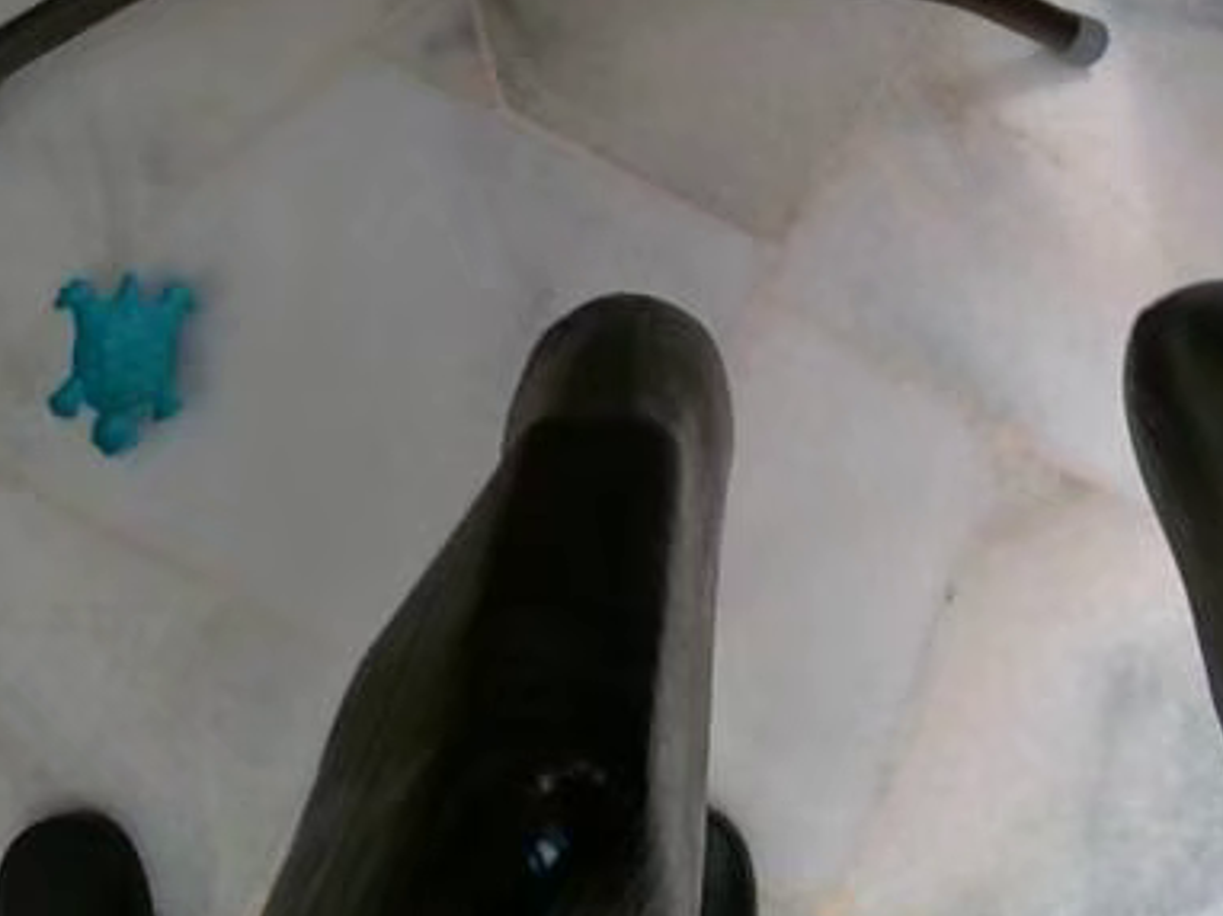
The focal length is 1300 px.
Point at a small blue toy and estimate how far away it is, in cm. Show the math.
Position in the image: (123, 357)
Opposite edges: (105, 453), (128, 272)
Apparent size = √((128 − 105)² + (453 − 272)²) = 182 px
True size ≈ 9.3 cm
Distance from the camera = focal length × true size ÷ apparent size = 1300 × 9.3 ÷ 182 = 66.4 cm
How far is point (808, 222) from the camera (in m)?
0.697
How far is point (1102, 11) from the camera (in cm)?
73.4
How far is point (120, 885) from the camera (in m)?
0.608
